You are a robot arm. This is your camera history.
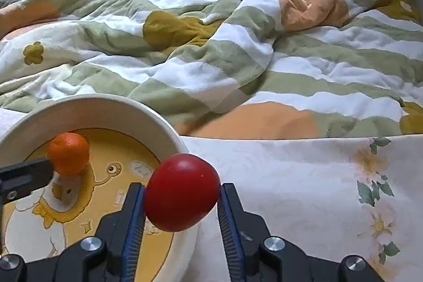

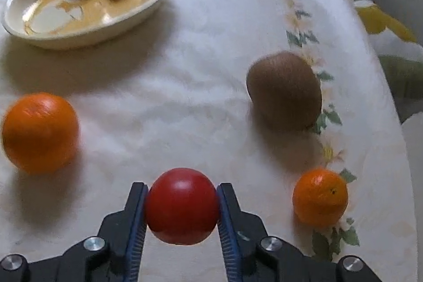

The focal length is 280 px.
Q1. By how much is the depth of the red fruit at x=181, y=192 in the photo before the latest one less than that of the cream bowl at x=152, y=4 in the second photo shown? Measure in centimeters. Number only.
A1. 13

